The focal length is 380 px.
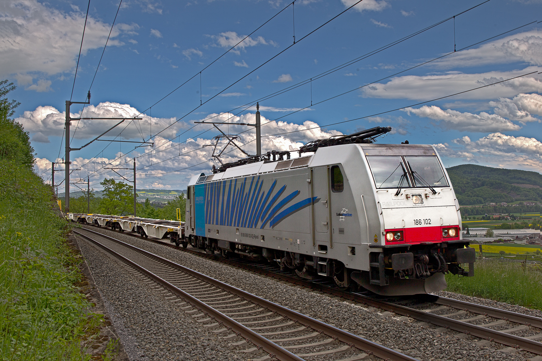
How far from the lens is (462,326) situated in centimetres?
625

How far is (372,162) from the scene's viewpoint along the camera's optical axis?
27.0ft

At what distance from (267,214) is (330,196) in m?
3.50

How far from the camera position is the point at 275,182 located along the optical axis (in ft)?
38.2

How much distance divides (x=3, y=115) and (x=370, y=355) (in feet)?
72.8

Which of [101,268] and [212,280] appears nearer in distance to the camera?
[212,280]

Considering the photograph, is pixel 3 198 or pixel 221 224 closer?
pixel 3 198

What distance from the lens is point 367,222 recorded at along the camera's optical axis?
7.77 m

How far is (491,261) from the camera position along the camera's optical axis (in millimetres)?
10977

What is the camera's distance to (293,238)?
34.7ft

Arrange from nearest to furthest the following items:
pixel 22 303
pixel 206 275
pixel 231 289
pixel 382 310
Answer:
pixel 22 303
pixel 382 310
pixel 231 289
pixel 206 275

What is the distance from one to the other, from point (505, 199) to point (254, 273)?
21650mm

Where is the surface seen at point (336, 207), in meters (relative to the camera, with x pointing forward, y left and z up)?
(8.76, -1.49, -0.62)

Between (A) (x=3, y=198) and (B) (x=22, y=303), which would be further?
(A) (x=3, y=198)

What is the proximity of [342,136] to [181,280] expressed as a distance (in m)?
6.51

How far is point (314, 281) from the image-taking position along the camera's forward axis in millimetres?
10391

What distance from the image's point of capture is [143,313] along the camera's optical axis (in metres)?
7.93

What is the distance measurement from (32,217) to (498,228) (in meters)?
21.0

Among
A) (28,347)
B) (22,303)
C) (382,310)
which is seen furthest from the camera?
(382,310)

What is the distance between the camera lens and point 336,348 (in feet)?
19.1

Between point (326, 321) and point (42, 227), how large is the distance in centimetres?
811

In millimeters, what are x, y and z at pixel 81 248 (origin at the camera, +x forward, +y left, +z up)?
(19281, 9539, -3437)

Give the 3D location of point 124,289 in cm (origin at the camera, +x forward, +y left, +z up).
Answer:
(1039, 395, -295)
